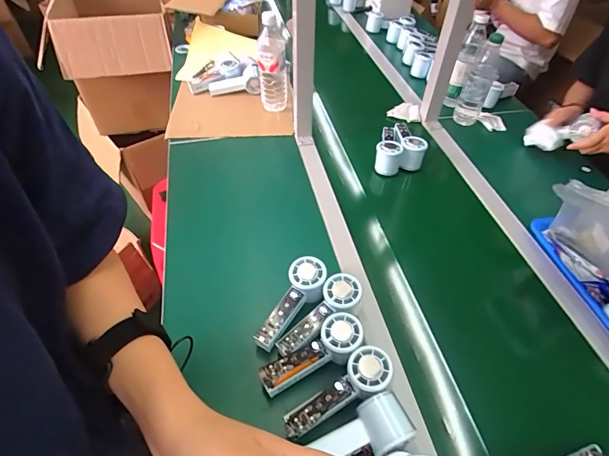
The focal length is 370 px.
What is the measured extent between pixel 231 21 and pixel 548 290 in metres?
1.08

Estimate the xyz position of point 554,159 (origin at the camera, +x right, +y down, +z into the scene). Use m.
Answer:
(0.587, -0.160, 0.841)

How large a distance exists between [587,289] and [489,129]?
500 millimetres

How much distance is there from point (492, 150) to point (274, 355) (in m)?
0.78

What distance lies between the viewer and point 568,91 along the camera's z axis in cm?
104.4

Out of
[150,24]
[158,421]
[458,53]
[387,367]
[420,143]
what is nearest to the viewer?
[158,421]

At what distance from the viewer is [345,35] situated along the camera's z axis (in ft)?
4.59

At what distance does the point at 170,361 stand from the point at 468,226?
70.7cm

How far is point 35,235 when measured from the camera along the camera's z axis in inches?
8.91

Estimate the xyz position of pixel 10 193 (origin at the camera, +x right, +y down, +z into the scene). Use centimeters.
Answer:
(-16.2, -1.9, 20.9)

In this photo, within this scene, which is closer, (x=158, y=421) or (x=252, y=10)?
(x=158, y=421)

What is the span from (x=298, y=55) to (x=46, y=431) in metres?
0.71

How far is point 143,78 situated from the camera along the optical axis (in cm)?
124.7

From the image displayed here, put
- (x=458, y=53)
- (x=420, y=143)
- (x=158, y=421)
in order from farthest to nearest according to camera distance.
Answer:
(x=458, y=53) → (x=420, y=143) → (x=158, y=421)

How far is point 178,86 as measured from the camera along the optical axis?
102.7cm

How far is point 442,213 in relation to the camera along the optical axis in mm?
819

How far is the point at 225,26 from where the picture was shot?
3.661 ft

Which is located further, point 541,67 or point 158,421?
point 541,67

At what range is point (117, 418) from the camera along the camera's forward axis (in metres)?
0.29

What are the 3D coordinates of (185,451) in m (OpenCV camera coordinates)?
(-0.071, 0.134, 0.220)

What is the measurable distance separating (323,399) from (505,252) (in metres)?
0.57

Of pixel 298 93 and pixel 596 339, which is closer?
pixel 596 339

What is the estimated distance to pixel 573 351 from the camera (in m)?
0.58
